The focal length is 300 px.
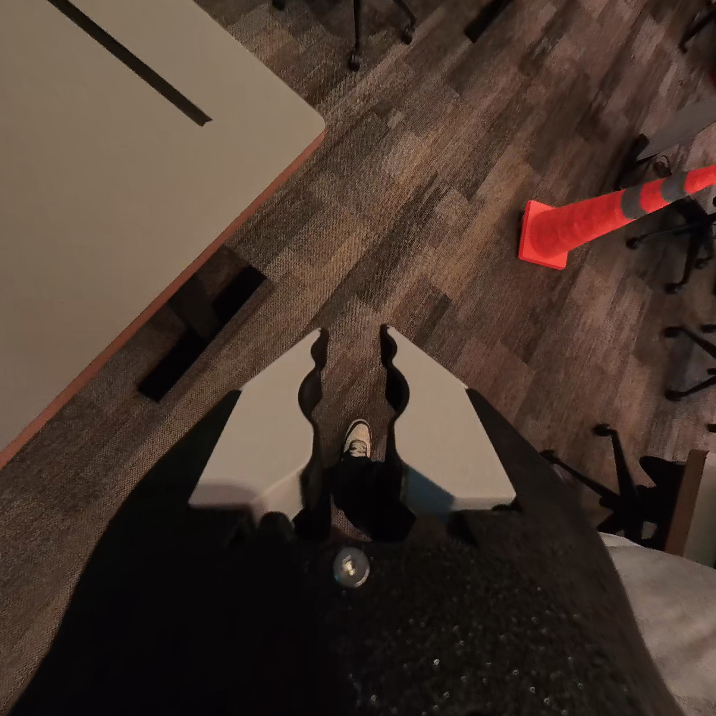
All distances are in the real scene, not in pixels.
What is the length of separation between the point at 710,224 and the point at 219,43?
2.59 metres

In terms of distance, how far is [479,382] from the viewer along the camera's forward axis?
1365mm

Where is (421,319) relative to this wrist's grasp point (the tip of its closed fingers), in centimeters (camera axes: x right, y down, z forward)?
(28.0, -15.7, 117.0)

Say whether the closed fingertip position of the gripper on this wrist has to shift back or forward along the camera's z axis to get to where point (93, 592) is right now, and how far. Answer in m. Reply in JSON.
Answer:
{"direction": "back", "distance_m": 0.103}

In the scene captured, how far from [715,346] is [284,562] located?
258.6cm

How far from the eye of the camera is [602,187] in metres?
1.84

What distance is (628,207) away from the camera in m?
1.15

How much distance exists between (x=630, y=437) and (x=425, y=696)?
2155mm

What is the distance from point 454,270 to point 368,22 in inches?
51.17

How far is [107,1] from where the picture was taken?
469 mm

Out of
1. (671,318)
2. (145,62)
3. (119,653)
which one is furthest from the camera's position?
(671,318)

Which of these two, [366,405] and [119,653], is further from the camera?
[366,405]

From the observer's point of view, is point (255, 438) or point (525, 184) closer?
point (255, 438)

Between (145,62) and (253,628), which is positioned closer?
(253,628)

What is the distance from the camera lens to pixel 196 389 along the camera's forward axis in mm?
1017

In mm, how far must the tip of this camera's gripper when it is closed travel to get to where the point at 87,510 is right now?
1177

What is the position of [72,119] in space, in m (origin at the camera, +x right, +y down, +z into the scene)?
(-0.408, -0.341, 0.429)

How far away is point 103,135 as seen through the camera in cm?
43.9

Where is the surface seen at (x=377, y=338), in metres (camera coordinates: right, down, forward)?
(0.081, -0.080, 1.247)

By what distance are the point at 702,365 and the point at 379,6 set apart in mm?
2758

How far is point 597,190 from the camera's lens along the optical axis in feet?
5.98

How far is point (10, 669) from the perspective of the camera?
790 mm

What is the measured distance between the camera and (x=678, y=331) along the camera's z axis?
1.75 metres

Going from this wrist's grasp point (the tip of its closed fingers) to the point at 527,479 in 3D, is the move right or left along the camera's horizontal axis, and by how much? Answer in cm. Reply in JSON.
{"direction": "right", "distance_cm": 3.8}

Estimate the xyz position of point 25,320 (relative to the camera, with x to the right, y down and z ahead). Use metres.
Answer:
(-0.420, -0.047, 0.379)

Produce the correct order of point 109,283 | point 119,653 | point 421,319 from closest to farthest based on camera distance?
point 119,653 → point 109,283 → point 421,319

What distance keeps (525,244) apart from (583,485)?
47.89 inches
